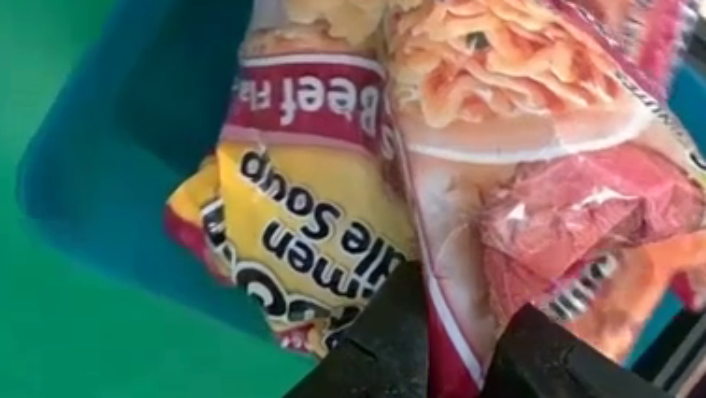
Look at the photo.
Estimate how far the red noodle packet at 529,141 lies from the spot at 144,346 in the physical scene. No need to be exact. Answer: about 20 cm
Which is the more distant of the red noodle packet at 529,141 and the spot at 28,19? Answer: the spot at 28,19
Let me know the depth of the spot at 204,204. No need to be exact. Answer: about 14 cm
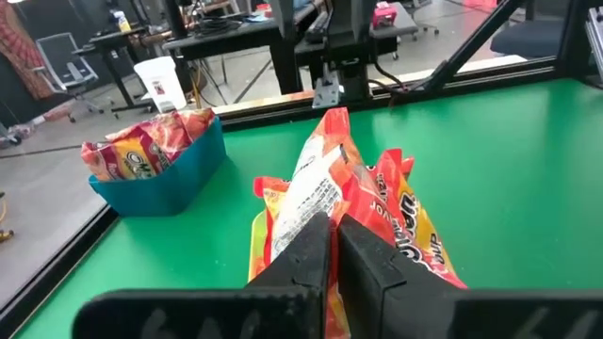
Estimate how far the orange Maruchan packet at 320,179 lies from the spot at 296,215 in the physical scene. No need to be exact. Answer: about 2 cm
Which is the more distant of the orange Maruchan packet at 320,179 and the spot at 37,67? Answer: the spot at 37,67
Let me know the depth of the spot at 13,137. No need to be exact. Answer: about 402 cm
